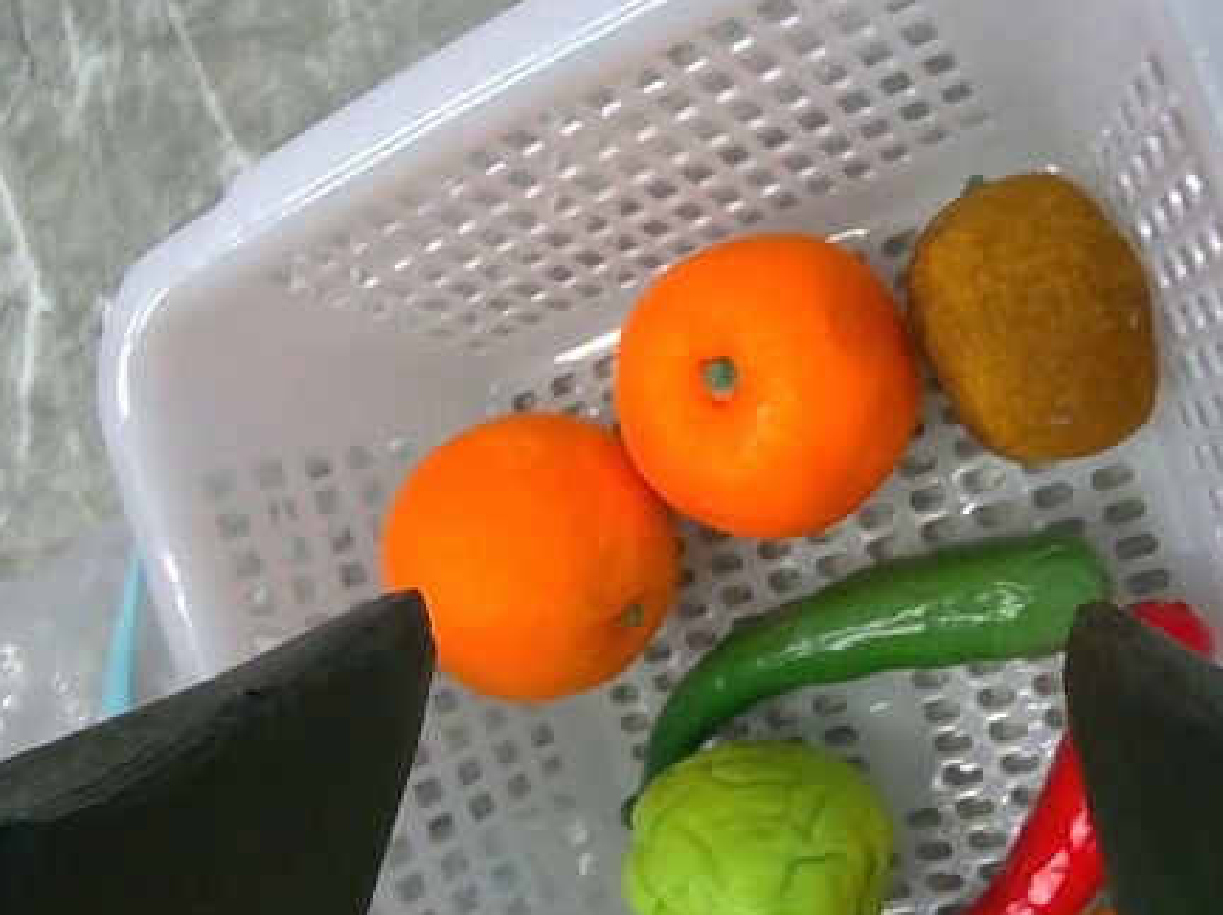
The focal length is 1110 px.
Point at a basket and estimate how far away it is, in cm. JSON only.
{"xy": [910, 12], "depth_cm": 22.3}
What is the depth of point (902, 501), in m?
0.30
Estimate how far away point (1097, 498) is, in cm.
28.4
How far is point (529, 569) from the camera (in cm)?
26.8
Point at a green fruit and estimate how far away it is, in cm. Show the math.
Position in the image: (761, 837)
Edge pixels: (629, 859), (883, 897)
Size in the image = √((883 − 629)² + (897 − 859)²) = 257 px
Real size ≈ 6.5 cm
Depth = focal length × real size ÷ size in the image = 1110 × 6.5 ÷ 257 = 28.1 cm
